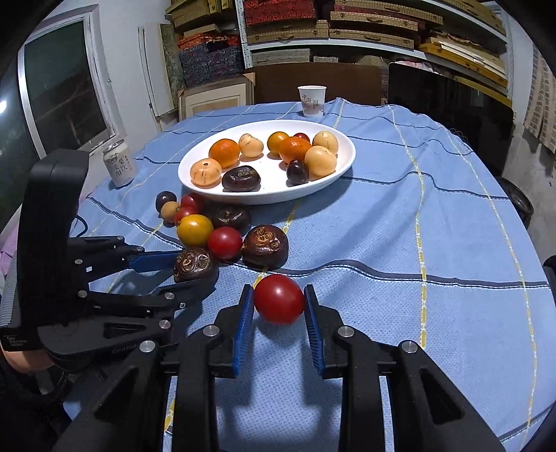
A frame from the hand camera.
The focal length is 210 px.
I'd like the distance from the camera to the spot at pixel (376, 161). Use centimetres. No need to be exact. 31
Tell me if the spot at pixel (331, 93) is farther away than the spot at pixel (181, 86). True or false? false
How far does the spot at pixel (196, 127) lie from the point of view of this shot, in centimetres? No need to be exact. 55
